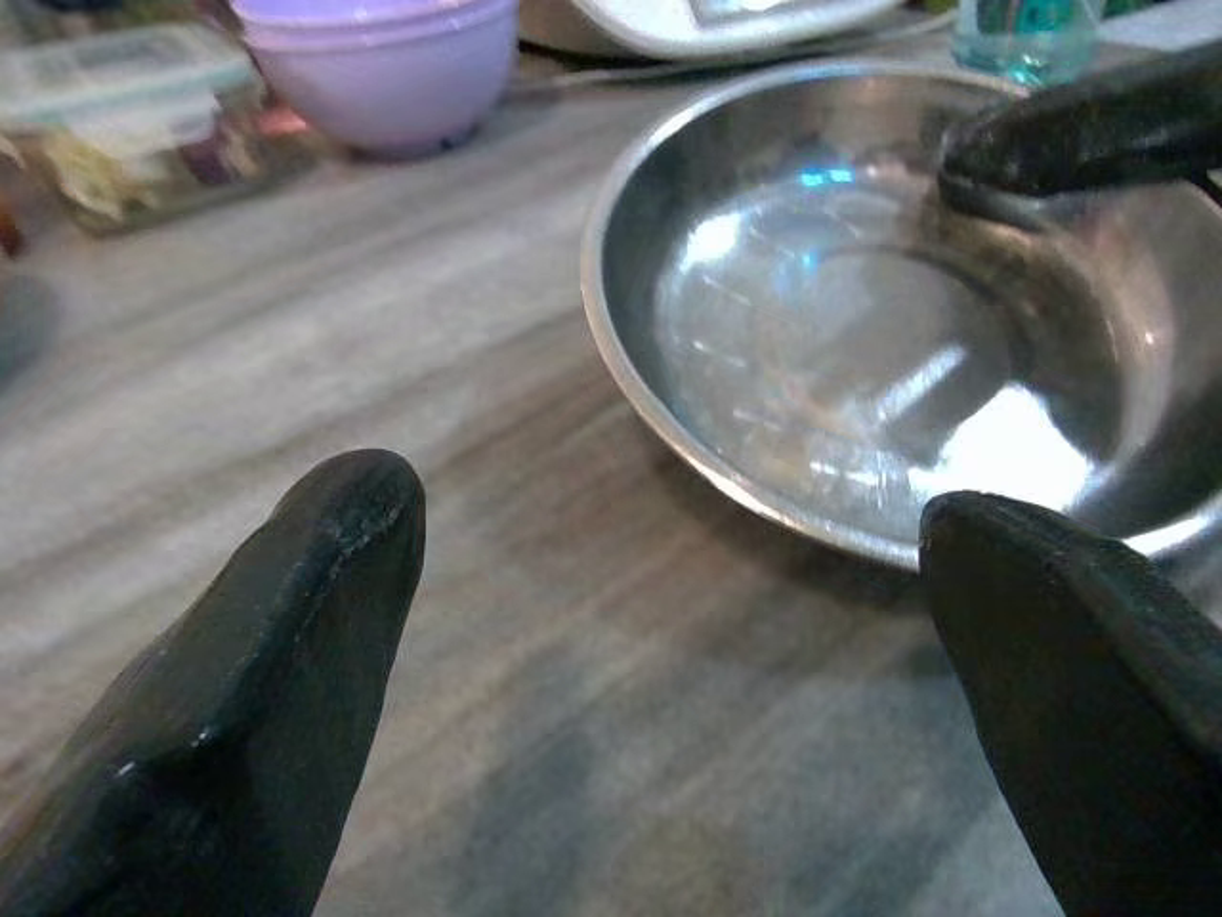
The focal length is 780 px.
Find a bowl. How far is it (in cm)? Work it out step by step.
Pixel: (405, 90)
Opposite edges: (288, 102), (511, 71)
Size in the image = √((511 - 288)² + (102 - 71)²) = 225 px
Actual size ≈ 10.8 cm
Depth = focal length · actual size / size in the image = 780 · 10.8 / 225 = 37.4 cm
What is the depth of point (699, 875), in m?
0.115
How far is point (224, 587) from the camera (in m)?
0.069
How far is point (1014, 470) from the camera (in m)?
0.170
